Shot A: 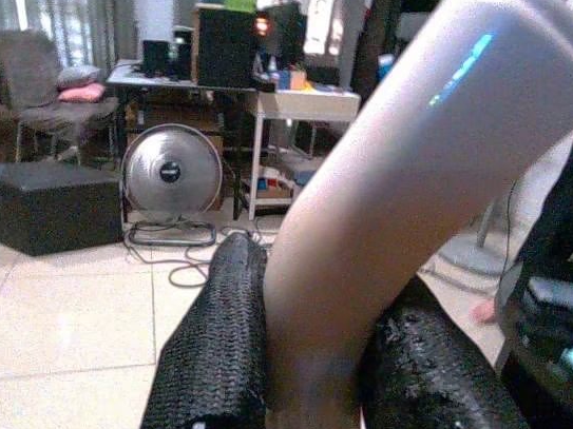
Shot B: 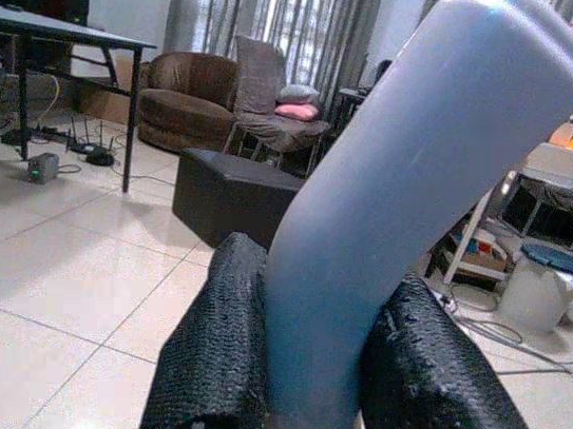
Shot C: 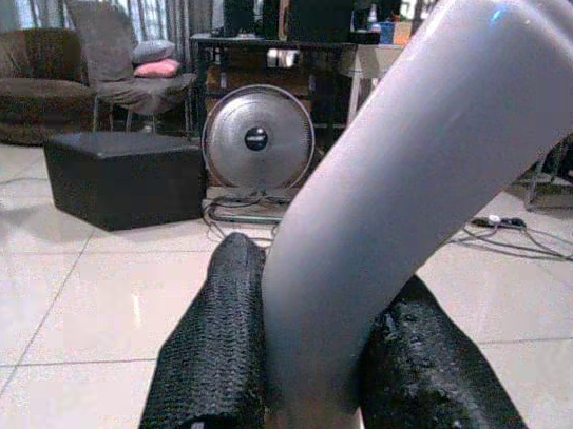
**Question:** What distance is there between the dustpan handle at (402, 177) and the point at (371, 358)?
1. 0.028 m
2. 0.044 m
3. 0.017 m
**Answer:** 1. 0.028 m

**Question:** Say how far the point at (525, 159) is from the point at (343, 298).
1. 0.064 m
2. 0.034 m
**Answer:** 2. 0.034 m

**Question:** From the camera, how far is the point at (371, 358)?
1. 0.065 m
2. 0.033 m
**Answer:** 1. 0.065 m

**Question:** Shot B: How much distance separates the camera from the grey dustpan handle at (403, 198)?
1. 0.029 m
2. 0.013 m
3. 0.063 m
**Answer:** 3. 0.063 m

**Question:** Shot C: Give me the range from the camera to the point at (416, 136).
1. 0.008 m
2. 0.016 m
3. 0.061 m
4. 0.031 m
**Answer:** 3. 0.061 m

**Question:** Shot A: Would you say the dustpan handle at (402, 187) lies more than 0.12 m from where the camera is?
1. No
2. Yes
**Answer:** 1. No

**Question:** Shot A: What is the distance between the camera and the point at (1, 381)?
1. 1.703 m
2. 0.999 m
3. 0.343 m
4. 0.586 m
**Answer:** 2. 0.999 m

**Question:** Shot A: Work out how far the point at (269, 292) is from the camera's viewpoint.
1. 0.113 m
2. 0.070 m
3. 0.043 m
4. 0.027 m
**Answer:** 2. 0.070 m

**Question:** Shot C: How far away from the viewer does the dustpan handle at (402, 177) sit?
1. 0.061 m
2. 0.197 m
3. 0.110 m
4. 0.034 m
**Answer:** 1. 0.061 m

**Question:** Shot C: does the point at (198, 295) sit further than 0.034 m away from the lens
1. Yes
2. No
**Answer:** 1. Yes

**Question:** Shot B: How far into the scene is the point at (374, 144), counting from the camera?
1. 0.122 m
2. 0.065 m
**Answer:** 2. 0.065 m

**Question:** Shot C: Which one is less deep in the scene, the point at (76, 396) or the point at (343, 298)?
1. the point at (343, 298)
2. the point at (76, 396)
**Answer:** 1. the point at (343, 298)

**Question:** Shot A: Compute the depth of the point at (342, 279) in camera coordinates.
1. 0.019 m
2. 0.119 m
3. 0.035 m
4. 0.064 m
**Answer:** 4. 0.064 m

